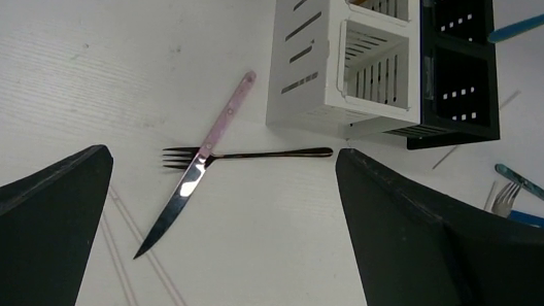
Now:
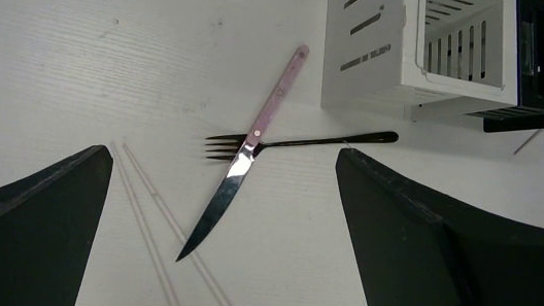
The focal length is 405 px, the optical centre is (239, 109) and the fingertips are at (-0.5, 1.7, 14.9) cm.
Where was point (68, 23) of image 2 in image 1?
[43, 45]
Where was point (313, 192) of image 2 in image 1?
[258, 199]
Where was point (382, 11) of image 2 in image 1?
[313, 44]
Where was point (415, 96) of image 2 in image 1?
[346, 116]
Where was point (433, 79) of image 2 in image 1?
[351, 101]
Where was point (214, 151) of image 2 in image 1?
[170, 161]
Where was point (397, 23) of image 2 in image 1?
[323, 54]
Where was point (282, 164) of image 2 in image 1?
[231, 174]
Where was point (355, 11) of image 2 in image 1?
[294, 43]
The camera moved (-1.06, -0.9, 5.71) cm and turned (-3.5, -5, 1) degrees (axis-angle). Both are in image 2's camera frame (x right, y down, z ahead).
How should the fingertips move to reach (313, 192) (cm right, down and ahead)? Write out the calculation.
Match in image 1: (258, 199)
Lens distortion: small
Without the rotation = (258, 199) rotated by (3.5, 5, -1) degrees = (295, 173)
Shift in y = 173 - 192 = -19 px
Pixels from centre = 173 - 109 = 64 px
Depth = (focal length * move down - pixels from centre * move ahead) / shift = (405 * (-0.9) - 64 * 5.71) / (-19) = (-364.5 - 365.44) / (-19) = -729.94 / (-19) = 38.4 cm
Right of the camera = (x - centre x) * depth / focal length = (313 - 239) * 38.4 / 405 = 7.0 cm
Down from the camera = (y - centre y) * depth / focal length = (192 - 109) * 38.4 / 405 = 7.9 cm
Offset = (right, down, depth) - fingertips = (7.0, 7.9, 38.4) - (-0.5, 1.7, 14.9) = (7.5, 6.2, 23.5) cm
Would closing now pinch that exact spot? no
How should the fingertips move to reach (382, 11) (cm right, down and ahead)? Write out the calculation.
Match in image 1: (313, 44)
Lens distortion: small
Without the rotation = (313, 44) rotated by (3.5, 5, -1) degrees = (350, 15)
Shift in x = 350 - 382 = -32 px
Pixels from centre = 350 - 239 = 111 px
Depth = (focal length * move right - pixels from centre * move ahead) / shift = (405 * (-1.06) - 111 * 5.71) / (-32) = (-429.3 - 633.81) / (-32) = -1063.11 / (-32) = 33.2 cm
Right of the camera = (x - centre x) * depth / focal length = (382 - 239) * 33.2 / 405 = 11.7 cm
Down from the camera = (y - centre y) * depth / focal length = (11 - 109) * 33.2 / 405 = -8.0 cm
Offset = (right, down, depth) - fingertips = (11.7, -8.0, 33.2) - (-0.5, 1.7, 14.9) = (12.2, -9.7, 18.3) cm
Would closing now pinch that exact spot? no
